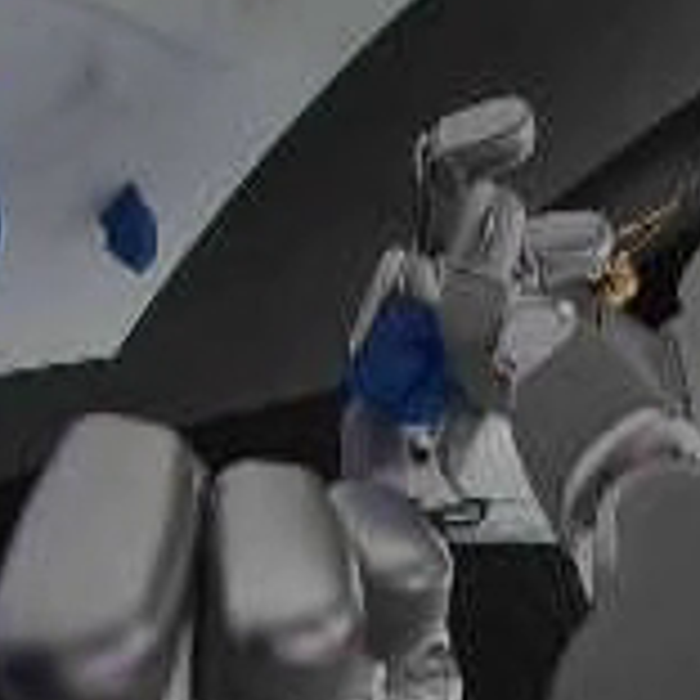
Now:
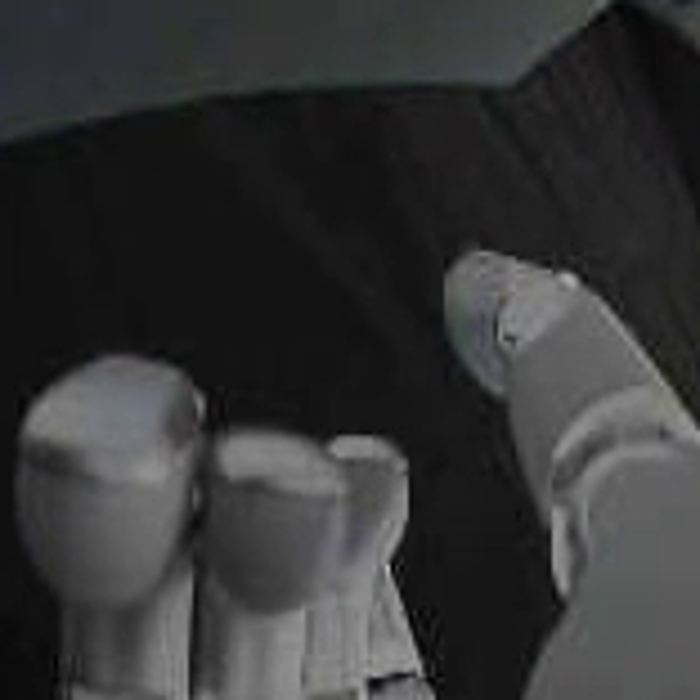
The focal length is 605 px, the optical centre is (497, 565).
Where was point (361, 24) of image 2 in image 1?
[123, 393]
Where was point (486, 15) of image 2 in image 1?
[282, 346]
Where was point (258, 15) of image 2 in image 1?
out of view
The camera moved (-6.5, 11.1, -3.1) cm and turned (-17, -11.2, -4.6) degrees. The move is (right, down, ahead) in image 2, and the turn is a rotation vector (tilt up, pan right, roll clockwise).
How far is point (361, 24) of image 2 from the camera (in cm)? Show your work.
Same point in image 1: (123, 393)
Lens distortion: too large to triangulate
Depth by eye ≈ 37.7 cm
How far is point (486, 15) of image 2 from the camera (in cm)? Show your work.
Same point in image 1: (282, 346)
Lens distortion: too large to triangulate
Depth by eye ≈ 48.4 cm
